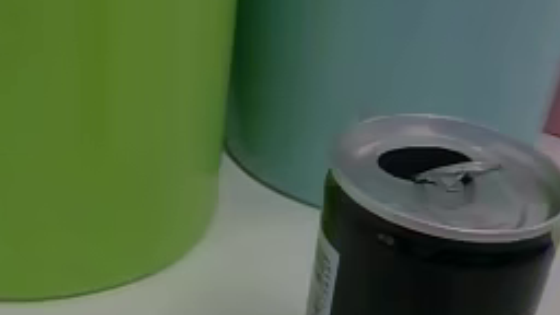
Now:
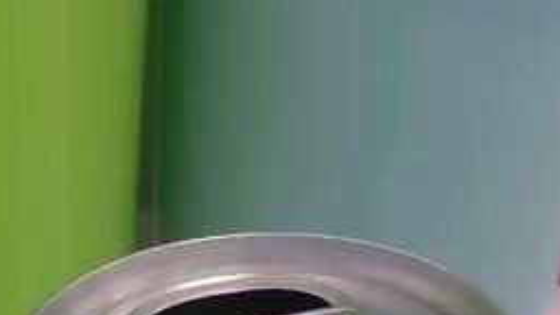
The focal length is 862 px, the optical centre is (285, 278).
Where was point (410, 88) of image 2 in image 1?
out of view
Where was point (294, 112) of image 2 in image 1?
out of view
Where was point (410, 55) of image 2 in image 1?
out of view
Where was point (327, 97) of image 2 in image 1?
out of view
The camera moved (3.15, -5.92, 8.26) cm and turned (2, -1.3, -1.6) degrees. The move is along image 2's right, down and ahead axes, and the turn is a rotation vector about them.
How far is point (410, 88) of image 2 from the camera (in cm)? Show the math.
Match in image 1: out of view, so can't triangulate
Estimated depth ≈ 21.5 cm
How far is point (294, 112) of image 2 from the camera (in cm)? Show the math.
Match in image 1: out of view, so can't triangulate
Estimated depth ≈ 22.5 cm
